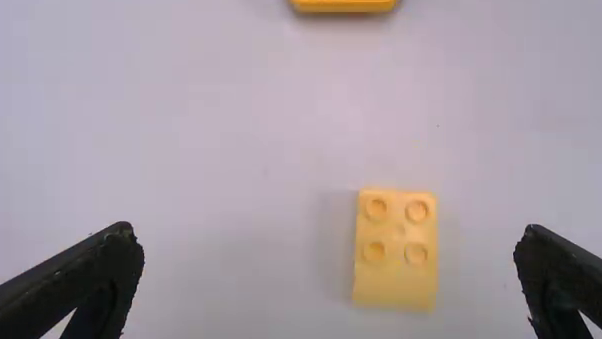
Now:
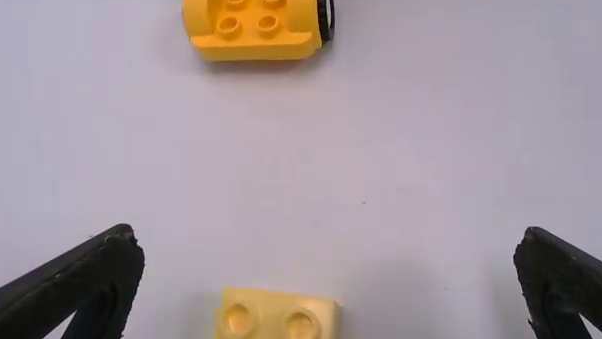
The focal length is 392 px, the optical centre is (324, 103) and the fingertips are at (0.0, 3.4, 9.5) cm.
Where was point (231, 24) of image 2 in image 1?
out of view
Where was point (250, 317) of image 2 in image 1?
[388, 205]
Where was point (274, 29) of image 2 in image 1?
out of view
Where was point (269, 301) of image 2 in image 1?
[399, 195]
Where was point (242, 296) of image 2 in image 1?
[380, 193]
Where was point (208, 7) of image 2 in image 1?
out of view
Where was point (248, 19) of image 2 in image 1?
out of view
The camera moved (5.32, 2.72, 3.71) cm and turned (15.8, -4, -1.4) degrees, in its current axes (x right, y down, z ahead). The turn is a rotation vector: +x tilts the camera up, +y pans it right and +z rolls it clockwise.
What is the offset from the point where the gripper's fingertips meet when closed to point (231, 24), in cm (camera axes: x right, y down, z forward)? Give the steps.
Match in image 1: out of view, so can't triangulate
Estimated depth ~ 16.0 cm
Right of the camera = (x - centre x) * depth / focal length = (231 - 324) * 16.0 / 392 = -3.8 cm
Down from the camera = (y - centre y) * depth / focal length = (24 - 103) * 16.0 / 392 = -3.2 cm
From the fingertips = (right, down, depth) - fingertips = (-3.8, -3.2, 16.0) - (0.0, 3.4, 9.5) = (-3.8, -6.6, 6.5) cm
Would closing now pinch that exact spot? no
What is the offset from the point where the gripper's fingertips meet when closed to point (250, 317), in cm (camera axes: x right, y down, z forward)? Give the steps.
Match in image 1: (388, 205)
Lens distortion: small
Corrected for the turn = (388, 205) rotated by (-15.8, 4, 1.4) degrees = (422, 338)
Shift in x = 422 - 250 = 172 px
Pixels from centre = 422 - 324 = 98 px
Depth = (focal length * move right - pixels from centre * move ahead) / shift = (392 * 5.32 - 98 * 3.71) / 172 = (2085.44 - 363.58) / 172 = 1721.86 / 172 = 10.0 cm
Right of the camera = (x - centre x) * depth / focal length = (250 - 324) * 10.0 / 392 = -1.9 cm
Down from the camera = (y - centre y) * depth / focal length = (317 - 103) * 10.0 / 392 = 5.5 cm
From the fingertips = (right, down, depth) - fingertips = (-1.9, 5.5, 10.0) - (0.0, 3.4, 9.5) = (-1.9, 2.1, 0.5) cm
Would closing now pinch that exact spot? no
